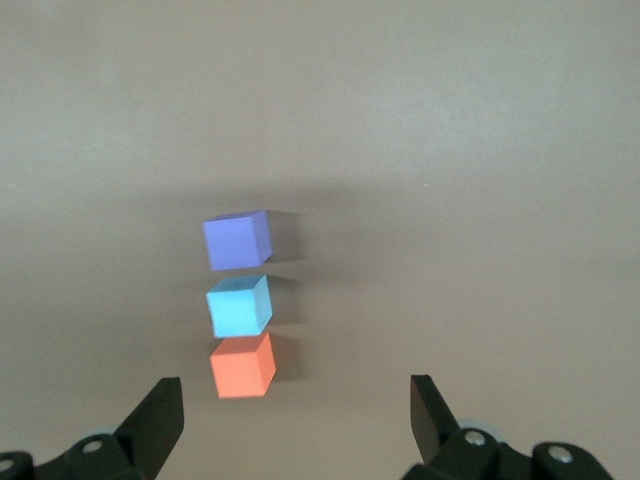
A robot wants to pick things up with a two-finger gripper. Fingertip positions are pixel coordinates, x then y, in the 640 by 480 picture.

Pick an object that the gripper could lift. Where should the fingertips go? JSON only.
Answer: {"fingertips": [[215, 281], [268, 327]]}

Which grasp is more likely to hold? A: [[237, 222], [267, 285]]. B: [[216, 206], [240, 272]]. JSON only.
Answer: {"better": "B", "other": "finger_hits_object"}

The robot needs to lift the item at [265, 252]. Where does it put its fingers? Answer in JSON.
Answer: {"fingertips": [[232, 205], [247, 270]]}

